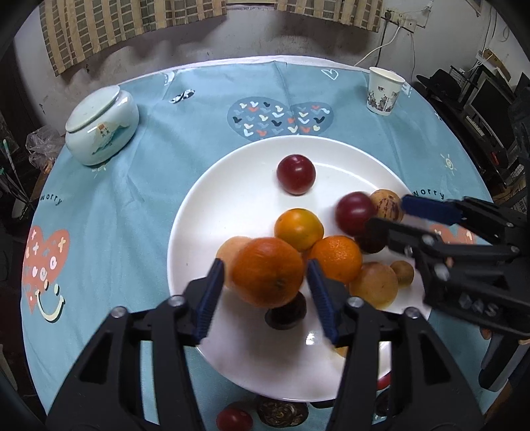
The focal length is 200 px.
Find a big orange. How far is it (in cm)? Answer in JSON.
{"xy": [267, 272], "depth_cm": 9.9}
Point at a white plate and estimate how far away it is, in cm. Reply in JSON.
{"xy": [232, 185], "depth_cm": 19.8}
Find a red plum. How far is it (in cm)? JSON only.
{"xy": [354, 214], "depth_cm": 14.8}
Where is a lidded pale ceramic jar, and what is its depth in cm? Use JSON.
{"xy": [101, 127], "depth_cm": 19.0}
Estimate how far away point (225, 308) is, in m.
0.152
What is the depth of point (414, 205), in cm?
13.4
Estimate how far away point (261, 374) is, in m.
0.117
